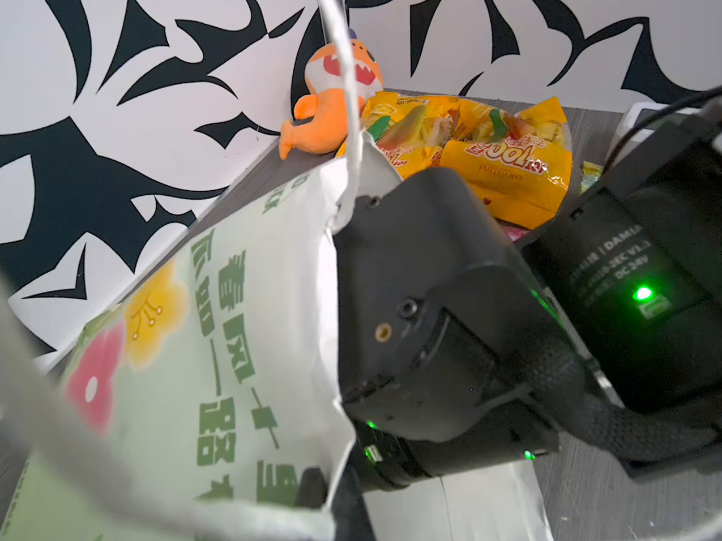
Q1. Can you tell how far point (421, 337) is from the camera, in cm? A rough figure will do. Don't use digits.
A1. nine centimetres

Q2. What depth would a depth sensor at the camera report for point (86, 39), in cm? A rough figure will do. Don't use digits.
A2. thirty-eight centimetres

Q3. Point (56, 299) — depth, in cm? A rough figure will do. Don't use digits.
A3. forty-one centimetres

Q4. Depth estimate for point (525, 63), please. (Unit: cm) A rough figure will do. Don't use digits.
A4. sixty-three centimetres

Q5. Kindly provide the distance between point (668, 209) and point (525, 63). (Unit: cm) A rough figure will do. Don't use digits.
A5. sixty-one centimetres

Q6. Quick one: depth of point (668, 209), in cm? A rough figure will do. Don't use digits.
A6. twelve centimetres

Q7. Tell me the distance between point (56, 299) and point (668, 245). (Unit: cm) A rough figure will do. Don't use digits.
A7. fifty-four centimetres

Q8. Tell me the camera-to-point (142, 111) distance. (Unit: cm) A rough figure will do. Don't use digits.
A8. forty-five centimetres

